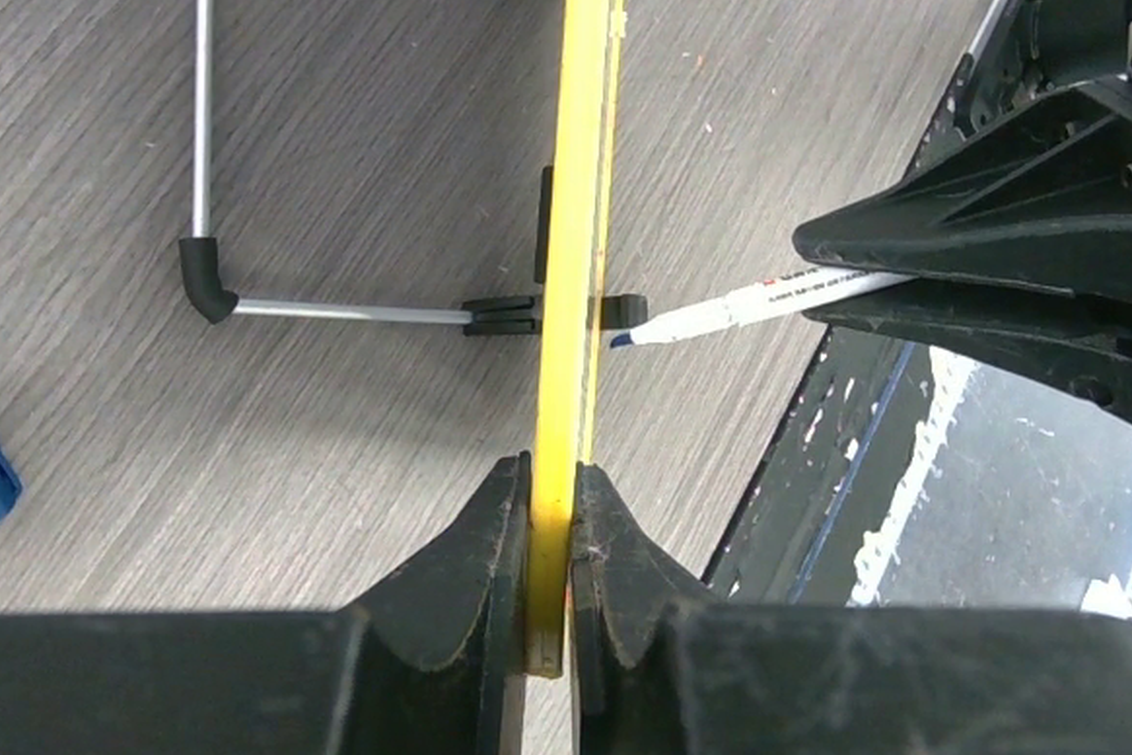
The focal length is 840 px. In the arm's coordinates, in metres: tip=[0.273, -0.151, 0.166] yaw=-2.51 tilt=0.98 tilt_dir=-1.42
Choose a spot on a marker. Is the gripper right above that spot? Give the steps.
Marker: at (813, 287)
Where the gripper would land: (281, 415)
Offset right in the picture ≈ 0.103 m
Offset up in the picture ≈ 0.039 m
Picture right, in the arm's axes = (cos(yaw), sin(yaw)) = (cos(-2.51), sin(-2.51)) = (-0.807, -0.590)
Picture up, in the arm's axes = (-sin(yaw), cos(yaw)) = (0.590, -0.807)
Move = offset right × picture right + offset up × picture up = 0.103 × (-0.807, -0.590) + 0.039 × (0.590, -0.807) = (-0.060, -0.092) m
Goal = tip + move = (0.273, -0.151) + (-0.060, -0.092) = (0.213, -0.243) m
Distance to move = √((-0.060)² + (-0.092)²) = 0.110 m
Lined up (within 0.02 m)? 0.110 ≥ 0.02, so no
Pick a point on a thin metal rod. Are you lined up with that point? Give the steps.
Thin metal rod: at (251, 306)
Where the gripper would land: (281, 415)
Offset right in the picture ≈ -0.011 m
Offset up in the picture ≈ 0.035 m
Picture right, in the arm's axes = (cos(yaw), sin(yaw)) = (cos(-2.51), sin(-2.51)) = (-0.807, -0.590)
Picture up, in the arm's axes = (-sin(yaw), cos(yaw)) = (0.590, -0.807)
Move = offset right × picture right + offset up × picture up = -0.011 × (-0.807, -0.590) + 0.035 × (0.590, -0.807) = (0.030, -0.022) m
Goal = tip + move = (0.273, -0.151) + (0.030, -0.022) = (0.303, -0.173) m
Distance to move = √(0.030² + (-0.022)²) = 0.037 m
Lined up (within 0.02 m)? 0.037 ≥ 0.02, so no
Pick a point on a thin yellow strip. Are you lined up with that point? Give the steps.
Thin yellow strip: at (590, 71)
Where the gripper would land: (281, 415)
Offset right in the picture ≈ -0.013 m, ignoring height (the point only appears right of the landing spot because of the viewpoint)
Offset up in the picture ≈ 0.062 m
Picture right, in the arm's axes = (cos(yaw), sin(yaw)) = (cos(-2.51), sin(-2.51)) = (-0.807, -0.590)
Picture up, in the arm's axes = (-sin(yaw), cos(yaw)) = (0.590, -0.807)
Move = offset right × picture right + offset up × picture up = -0.013 × (-0.807, -0.590) + 0.062 × (0.590, -0.807) = (0.047, -0.042) m
Goal = tip + move = (0.273, -0.151) + (0.047, -0.042) = (0.320, -0.193) m
Distance to move = √(0.047² + (-0.042)²) = 0.063 m
Lined up (within 0.02 m)? 0.063 ≥ 0.02, so no
